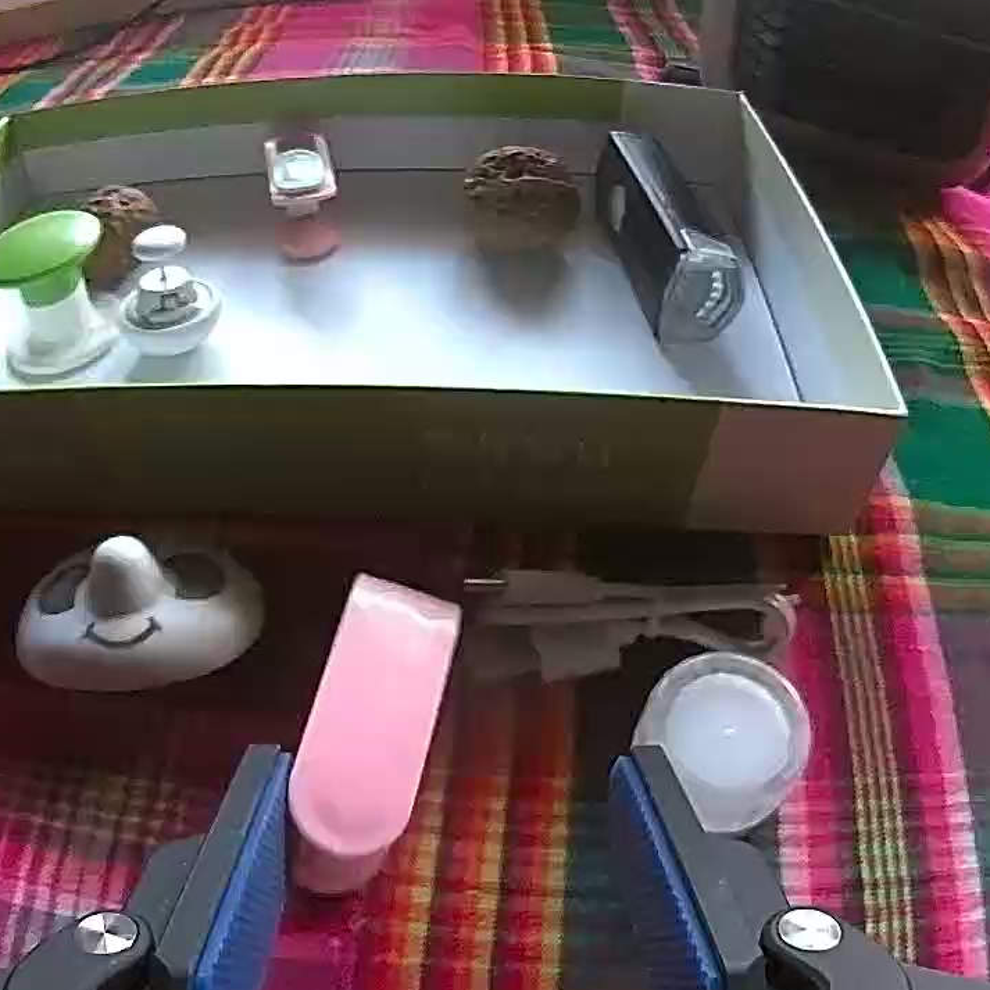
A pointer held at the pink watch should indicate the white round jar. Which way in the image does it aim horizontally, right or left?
right

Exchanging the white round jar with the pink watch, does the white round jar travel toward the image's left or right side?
left

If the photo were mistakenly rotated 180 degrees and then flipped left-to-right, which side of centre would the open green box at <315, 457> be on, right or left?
left

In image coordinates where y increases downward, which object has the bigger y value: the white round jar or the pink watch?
the white round jar

